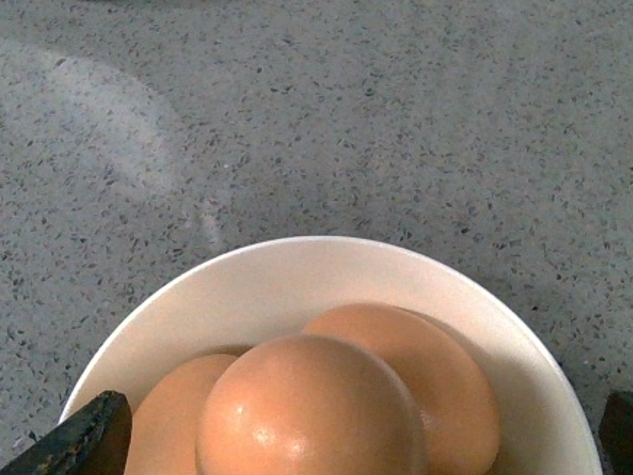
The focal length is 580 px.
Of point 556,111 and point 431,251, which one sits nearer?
point 431,251

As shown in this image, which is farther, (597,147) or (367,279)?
(597,147)

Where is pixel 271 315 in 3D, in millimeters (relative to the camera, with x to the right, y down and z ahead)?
(-12, 21, 154)

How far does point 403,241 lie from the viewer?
0.672 ft

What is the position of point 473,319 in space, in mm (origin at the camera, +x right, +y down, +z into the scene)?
(37, 20, 138)

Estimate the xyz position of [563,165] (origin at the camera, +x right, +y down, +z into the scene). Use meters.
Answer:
(0.094, -0.027, 0.223)

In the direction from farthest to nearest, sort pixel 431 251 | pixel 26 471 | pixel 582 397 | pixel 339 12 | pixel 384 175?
pixel 339 12
pixel 384 175
pixel 431 251
pixel 582 397
pixel 26 471

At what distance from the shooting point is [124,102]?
9.98 inches

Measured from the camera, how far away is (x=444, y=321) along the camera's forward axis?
14.2 centimetres

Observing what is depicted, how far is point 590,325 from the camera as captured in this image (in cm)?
18.4

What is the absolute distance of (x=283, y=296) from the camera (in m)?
0.152

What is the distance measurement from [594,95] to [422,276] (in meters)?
0.152

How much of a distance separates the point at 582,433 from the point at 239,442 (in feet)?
0.239

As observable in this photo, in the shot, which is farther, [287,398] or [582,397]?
[582,397]

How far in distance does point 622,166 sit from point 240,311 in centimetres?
15.9

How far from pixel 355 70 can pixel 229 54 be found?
0.193 feet

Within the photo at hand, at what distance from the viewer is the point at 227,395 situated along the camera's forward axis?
9.3 cm

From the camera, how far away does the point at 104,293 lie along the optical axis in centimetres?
19.7

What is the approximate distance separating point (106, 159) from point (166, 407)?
0.443ft

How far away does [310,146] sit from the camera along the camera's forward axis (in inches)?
9.21

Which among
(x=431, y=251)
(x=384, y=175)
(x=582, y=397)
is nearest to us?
(x=582, y=397)

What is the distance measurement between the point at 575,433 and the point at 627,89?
0.592 feet

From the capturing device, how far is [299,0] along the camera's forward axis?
11.44 inches
